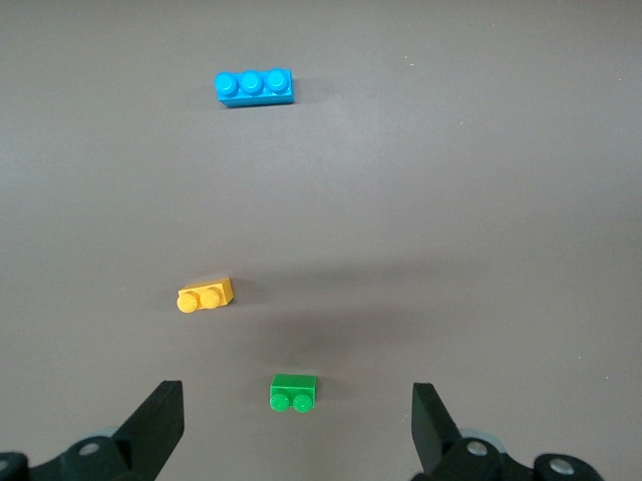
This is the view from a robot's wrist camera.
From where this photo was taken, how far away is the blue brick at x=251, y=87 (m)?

About 0.48 meters from the camera.

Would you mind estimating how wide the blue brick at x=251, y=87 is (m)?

I'd put it at 0.04 meters.

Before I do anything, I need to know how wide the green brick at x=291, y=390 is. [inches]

Probably around 2 inches.

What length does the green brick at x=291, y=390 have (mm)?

That's around 63 millimeters.

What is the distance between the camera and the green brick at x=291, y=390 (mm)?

Maybe 541 millimeters.

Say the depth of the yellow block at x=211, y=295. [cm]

Looks like 52 centimeters.

